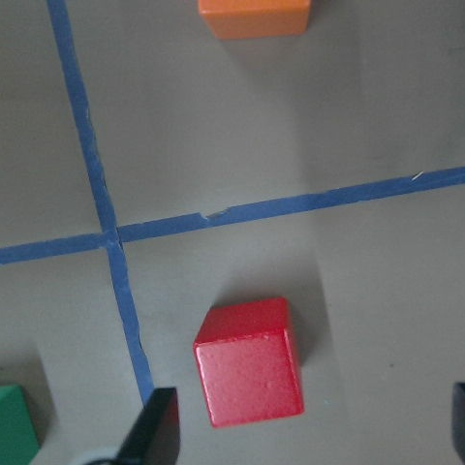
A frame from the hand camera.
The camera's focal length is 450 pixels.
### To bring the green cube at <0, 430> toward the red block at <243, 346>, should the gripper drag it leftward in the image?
no

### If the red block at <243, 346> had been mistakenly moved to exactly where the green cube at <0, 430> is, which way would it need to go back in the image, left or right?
right

